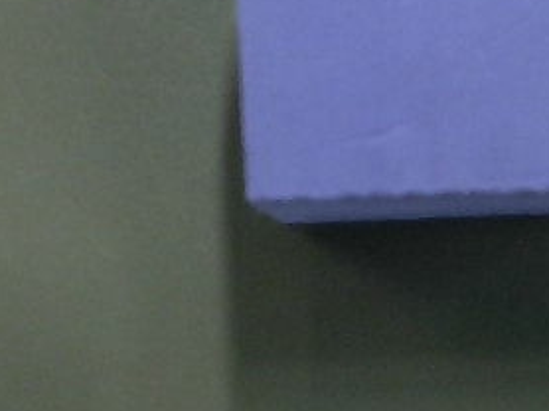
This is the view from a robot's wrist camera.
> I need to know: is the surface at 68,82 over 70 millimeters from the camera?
Yes.
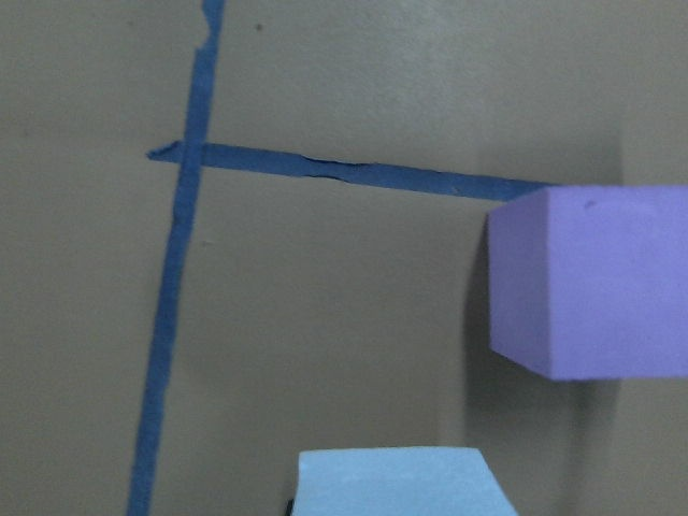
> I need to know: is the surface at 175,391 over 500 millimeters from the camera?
No.
